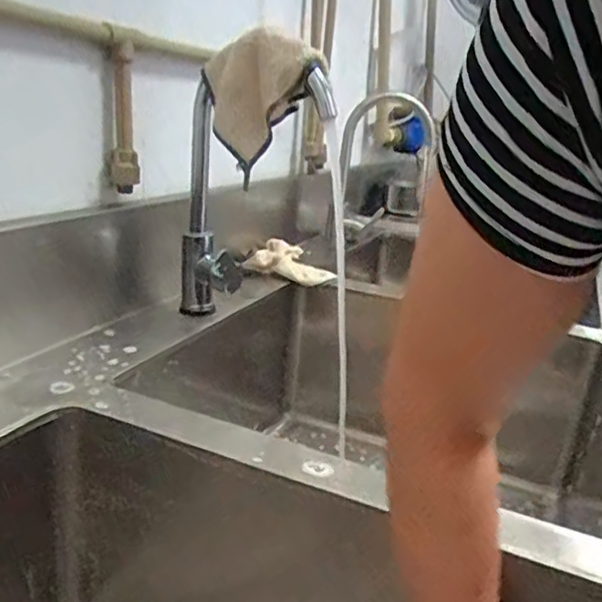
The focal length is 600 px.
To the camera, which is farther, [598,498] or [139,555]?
[598,498]

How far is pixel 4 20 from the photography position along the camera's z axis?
1.662 feet

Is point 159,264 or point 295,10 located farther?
point 295,10

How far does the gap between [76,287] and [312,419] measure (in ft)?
1.79

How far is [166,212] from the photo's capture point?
0.90 metres

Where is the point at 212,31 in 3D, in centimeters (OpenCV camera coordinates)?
(-14.3, -43.4, 96.8)

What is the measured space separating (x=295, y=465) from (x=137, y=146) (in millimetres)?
481

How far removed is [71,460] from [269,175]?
784 millimetres

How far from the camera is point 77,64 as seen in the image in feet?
2.46

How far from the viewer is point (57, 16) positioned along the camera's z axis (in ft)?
2.05

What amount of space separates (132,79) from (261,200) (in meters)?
0.50

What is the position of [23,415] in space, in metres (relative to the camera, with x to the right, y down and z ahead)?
(-0.258, 0.106, 0.559)

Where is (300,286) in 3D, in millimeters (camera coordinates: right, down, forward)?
(-1, -25, 1048)

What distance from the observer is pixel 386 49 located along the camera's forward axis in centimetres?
168.7

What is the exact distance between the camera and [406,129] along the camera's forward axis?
190.1 centimetres

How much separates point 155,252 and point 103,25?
1.036ft

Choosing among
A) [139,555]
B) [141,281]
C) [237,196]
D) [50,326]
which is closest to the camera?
[139,555]

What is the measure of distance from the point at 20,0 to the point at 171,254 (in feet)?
1.56

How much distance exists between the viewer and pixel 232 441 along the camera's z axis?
53.4cm

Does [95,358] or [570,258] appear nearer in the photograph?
[570,258]

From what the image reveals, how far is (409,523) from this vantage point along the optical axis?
0.41m

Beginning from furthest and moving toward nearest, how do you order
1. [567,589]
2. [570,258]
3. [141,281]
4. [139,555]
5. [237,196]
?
[237,196] → [141,281] → [139,555] → [567,589] → [570,258]

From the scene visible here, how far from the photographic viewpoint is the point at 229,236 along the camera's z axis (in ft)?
3.82
